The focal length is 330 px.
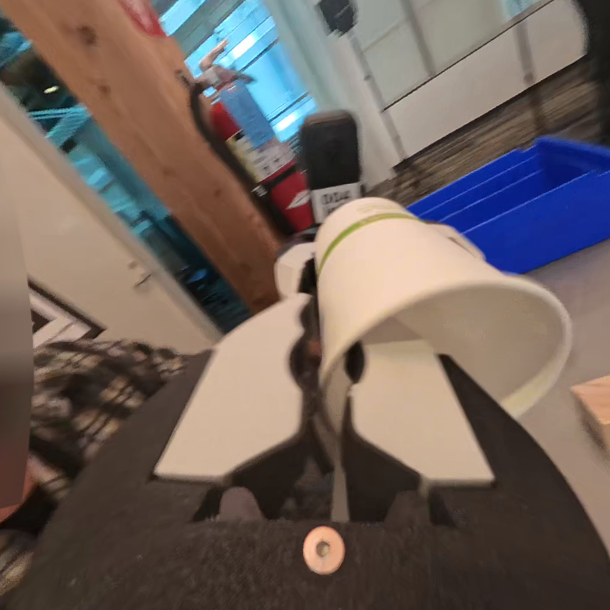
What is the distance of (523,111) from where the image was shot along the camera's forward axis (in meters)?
3.677

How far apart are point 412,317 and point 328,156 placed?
0.182 metres

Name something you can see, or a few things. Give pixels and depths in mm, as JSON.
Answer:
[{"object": "wooden post", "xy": [124, 97], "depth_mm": 672}, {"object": "blue plastic bin", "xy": [530, 208], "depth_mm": 390}, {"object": "fire extinguisher", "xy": [265, 157], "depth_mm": 715}]

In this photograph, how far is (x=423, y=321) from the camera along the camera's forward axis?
12.4cm

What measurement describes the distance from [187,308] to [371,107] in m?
3.648

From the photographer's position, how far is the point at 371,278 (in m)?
0.103

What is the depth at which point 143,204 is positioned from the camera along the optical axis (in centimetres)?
373.8

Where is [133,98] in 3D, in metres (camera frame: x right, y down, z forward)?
(-0.320, -0.385, 0.669)

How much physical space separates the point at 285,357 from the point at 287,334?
1.1 cm

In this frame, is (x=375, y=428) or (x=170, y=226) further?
(x=170, y=226)

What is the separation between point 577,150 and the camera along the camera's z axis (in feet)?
1.418

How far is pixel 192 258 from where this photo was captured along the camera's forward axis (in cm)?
360.7

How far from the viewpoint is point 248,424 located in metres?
0.072

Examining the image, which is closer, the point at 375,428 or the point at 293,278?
the point at 375,428

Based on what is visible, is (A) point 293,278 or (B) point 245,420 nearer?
(B) point 245,420

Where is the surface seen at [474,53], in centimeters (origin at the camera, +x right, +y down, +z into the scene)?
(209.2, -307.8, 410.8)

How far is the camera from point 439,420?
7.2 cm

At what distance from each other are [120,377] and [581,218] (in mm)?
578
